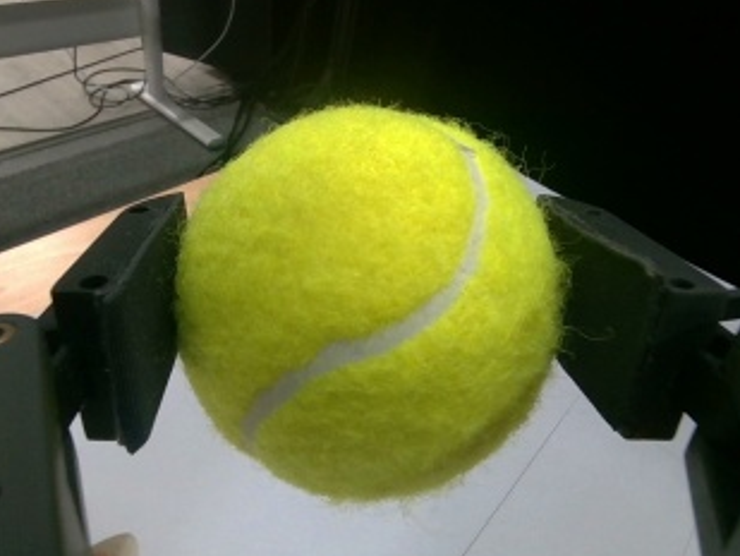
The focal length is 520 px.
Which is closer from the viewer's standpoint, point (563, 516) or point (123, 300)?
point (123, 300)

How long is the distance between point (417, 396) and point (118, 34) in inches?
78.38

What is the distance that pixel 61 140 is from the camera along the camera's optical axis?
1.629 metres

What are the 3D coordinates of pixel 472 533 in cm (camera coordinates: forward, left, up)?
(29.2, -5.6, -14.1)

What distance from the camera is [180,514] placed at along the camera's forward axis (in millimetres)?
259

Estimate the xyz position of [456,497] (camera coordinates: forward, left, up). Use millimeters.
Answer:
(306, -49, -127)

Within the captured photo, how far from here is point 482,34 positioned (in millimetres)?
1285

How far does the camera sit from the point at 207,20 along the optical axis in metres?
1.790

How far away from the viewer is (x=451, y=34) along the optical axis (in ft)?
4.441

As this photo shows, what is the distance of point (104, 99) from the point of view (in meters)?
1.865

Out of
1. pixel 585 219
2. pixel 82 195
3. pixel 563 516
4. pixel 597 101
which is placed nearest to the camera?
pixel 585 219

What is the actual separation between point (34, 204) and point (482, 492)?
4.902 feet

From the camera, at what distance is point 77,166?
60.56 inches

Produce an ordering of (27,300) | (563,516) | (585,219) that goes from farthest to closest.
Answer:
(27,300), (563,516), (585,219)

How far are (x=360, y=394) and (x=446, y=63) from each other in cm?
146.2

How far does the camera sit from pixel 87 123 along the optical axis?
173.3 centimetres

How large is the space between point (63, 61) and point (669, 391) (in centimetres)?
254.0

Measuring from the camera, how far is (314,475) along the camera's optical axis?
0.087 meters

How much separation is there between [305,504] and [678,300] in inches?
9.75

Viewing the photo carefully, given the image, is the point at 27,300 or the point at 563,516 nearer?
the point at 563,516

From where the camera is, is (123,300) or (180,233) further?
(180,233)

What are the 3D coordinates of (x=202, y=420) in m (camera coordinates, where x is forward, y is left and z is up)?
(0.302, 0.100, -0.085)

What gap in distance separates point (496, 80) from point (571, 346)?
1.326 m
